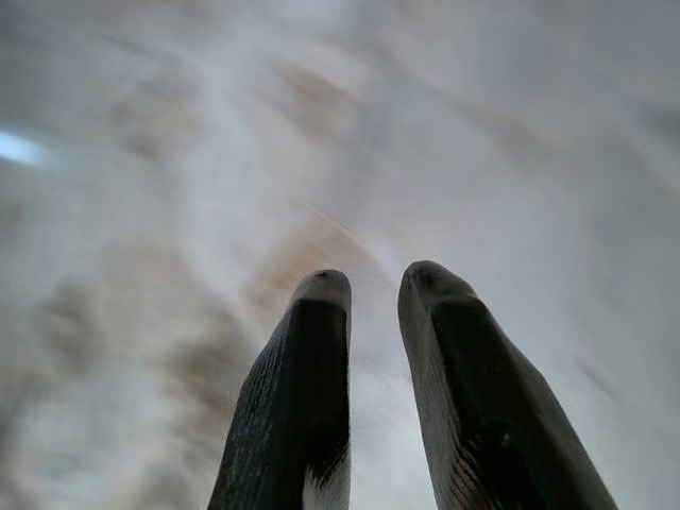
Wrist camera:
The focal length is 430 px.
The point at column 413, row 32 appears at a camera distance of 35 inches.
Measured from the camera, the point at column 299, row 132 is 40 inches away.
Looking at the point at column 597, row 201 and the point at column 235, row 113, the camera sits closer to the point at column 597, row 201.
